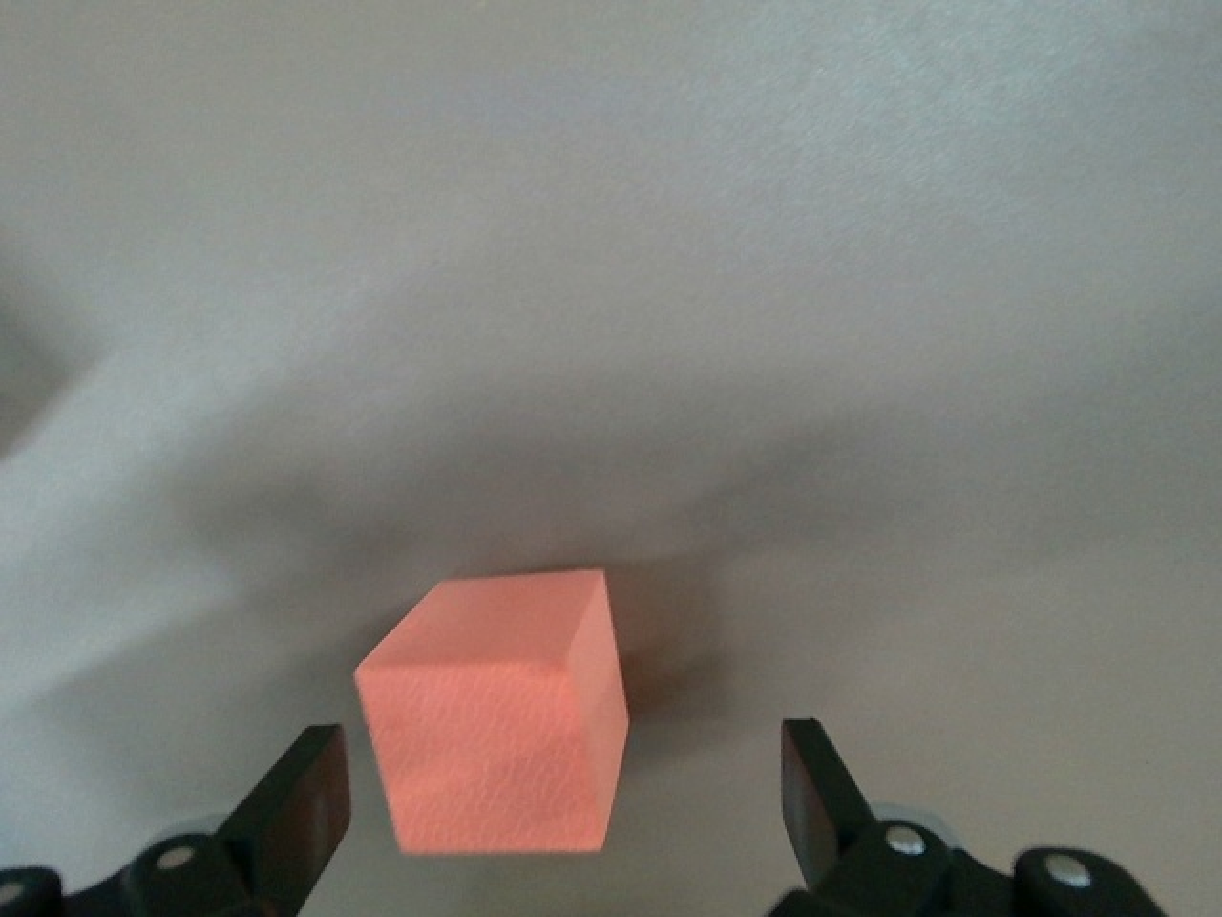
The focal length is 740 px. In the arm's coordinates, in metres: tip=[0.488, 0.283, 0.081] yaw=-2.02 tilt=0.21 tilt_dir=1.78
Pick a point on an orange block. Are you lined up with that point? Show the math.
Orange block: at (497, 715)
Going straight down, the gripper lands at: (624, 577)
Offset right in the image: about -0.025 m
Offset up in the image: about -0.014 m
Image right, in the arm's axes = (cos(yaw), sin(yaw)) = (cos(-2.02), sin(-2.02)) = (-0.434, -0.901)
Image up, in the arm's axes = (-sin(yaw), cos(yaw)) = (0.901, -0.434)
Move = offset right * image right + offset up * image up = -0.025 * (-0.434, -0.901) + (-0.014) * (0.901, -0.434) = (-0.002, 0.029) m
Goal = tip + move = (0.488, 0.283) + (-0.002, 0.029) = (0.486, 0.312) m
Distance to move = sqrt((-0.002)^2 + 0.029^2) = 0.029 m
Lined up (within 0.02 m)? 0.029 >= 0.02, so no
